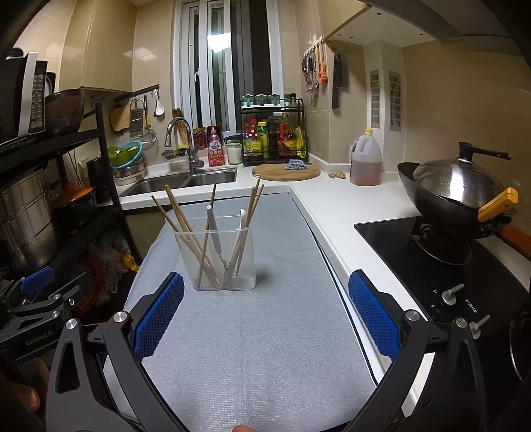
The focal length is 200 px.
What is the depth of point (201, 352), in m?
0.278
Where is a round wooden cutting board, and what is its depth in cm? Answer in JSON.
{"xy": [268, 171], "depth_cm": 99.0}
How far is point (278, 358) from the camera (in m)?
0.270
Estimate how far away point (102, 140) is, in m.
0.622
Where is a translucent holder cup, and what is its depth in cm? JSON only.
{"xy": [229, 233], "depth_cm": 34.7}
